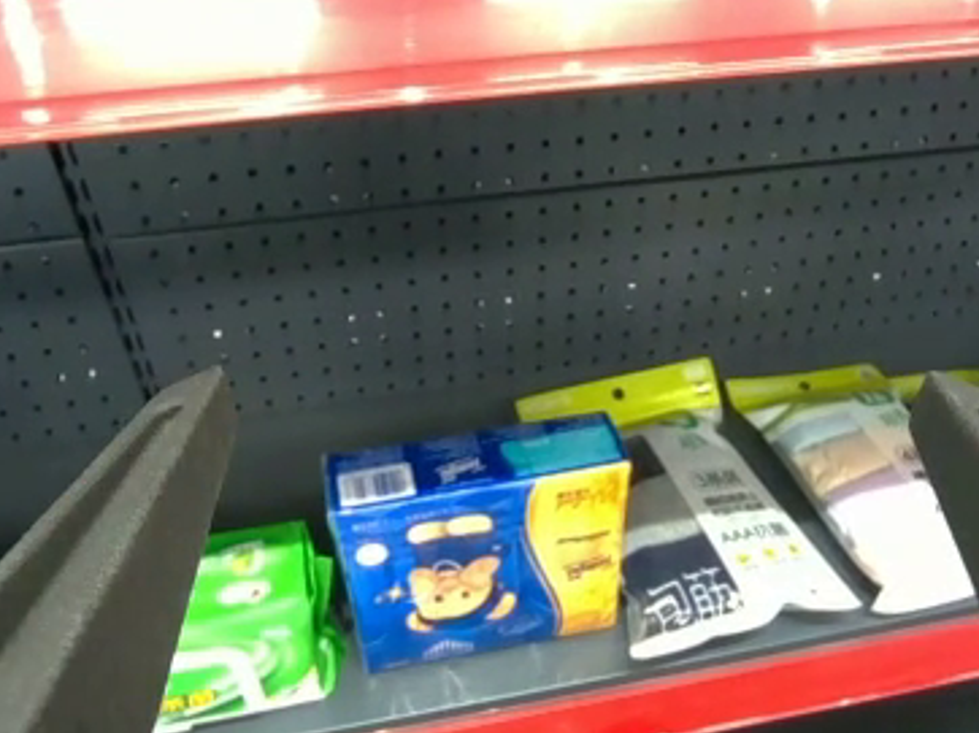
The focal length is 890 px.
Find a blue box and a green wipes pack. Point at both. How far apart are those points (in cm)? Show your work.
Blue box: at (477, 531), depth ≈ 47.5 cm
Green wipes pack: at (233, 650), depth ≈ 46.3 cm
Difference across the image ≈ 14.2 cm
Depth difference = 47.5 - 46.3 = 1.2 cm
Total distance = √(difference across the image² + depth difference²) = √(14.2² + 1.2²) = 14.3 cm
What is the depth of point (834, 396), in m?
0.701
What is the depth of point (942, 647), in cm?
56.5
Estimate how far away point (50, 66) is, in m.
0.226
